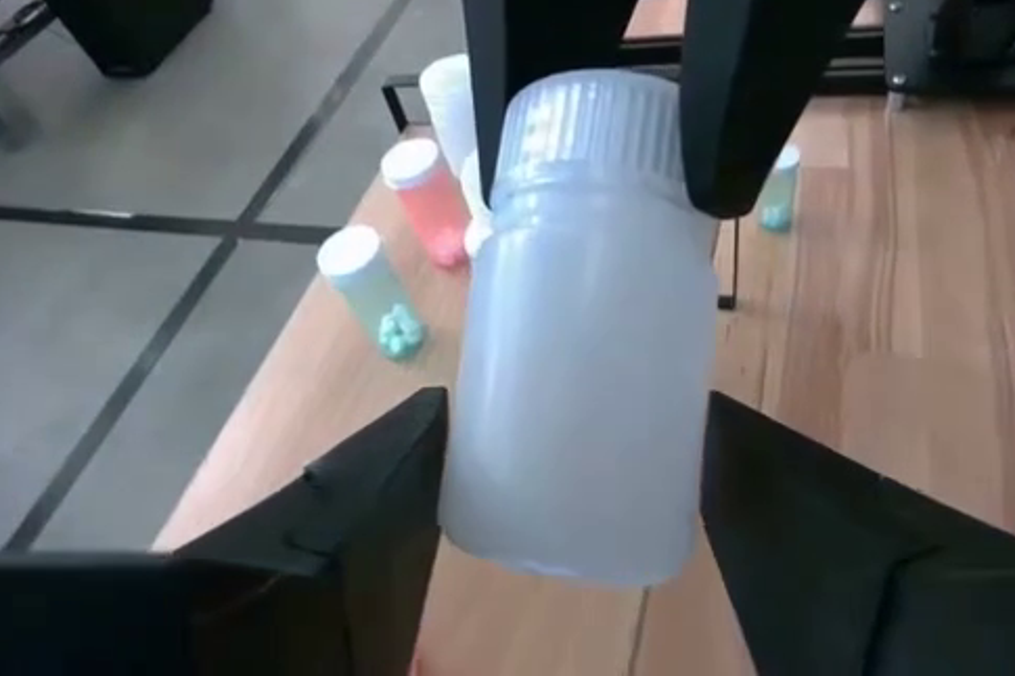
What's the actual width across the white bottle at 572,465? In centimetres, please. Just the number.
3.5

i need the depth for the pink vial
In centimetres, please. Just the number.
29.4

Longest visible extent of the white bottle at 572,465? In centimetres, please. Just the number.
6.8

